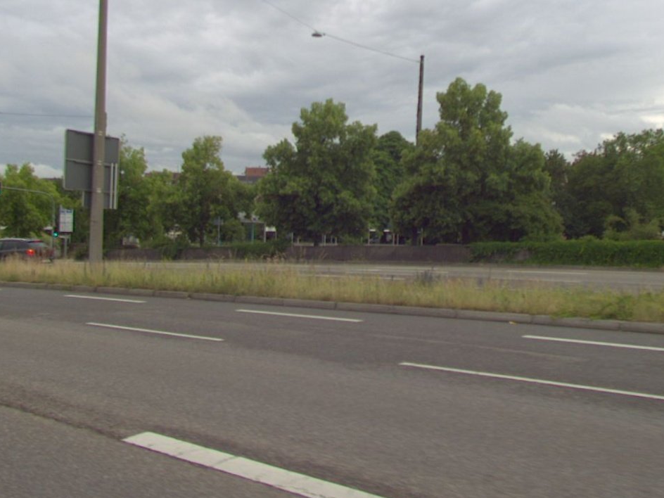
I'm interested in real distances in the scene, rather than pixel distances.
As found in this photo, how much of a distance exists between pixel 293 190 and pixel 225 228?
968cm

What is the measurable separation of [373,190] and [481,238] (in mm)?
8927

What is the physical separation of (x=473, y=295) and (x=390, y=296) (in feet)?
6.29

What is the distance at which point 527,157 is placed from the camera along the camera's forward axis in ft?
116

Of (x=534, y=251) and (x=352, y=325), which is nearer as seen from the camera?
(x=352, y=325)

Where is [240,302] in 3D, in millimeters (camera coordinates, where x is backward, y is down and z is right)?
(-16306, 1182, -2104)

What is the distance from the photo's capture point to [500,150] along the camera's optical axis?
35730 millimetres

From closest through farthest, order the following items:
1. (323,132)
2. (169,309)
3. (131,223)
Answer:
(169,309) → (323,132) → (131,223)

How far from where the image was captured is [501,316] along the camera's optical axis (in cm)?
1328

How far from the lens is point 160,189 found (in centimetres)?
4891

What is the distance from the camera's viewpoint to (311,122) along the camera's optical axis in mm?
42096

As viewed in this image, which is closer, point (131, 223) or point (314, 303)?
point (314, 303)

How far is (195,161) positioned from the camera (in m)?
49.8

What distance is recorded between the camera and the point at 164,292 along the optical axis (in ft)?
59.1

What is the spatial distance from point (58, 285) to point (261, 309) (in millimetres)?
8033

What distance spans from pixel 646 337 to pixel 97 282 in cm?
1449

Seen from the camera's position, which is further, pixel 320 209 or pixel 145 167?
pixel 145 167

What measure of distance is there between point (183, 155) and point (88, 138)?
27.9m

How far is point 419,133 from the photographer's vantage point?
39400mm

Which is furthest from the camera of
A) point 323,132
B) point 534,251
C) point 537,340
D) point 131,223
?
point 131,223

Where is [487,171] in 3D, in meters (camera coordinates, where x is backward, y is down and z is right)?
(-35.83, -3.88, 7.98)

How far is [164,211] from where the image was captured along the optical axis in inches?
1950

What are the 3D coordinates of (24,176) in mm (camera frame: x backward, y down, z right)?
(-63872, -6429, -27972)
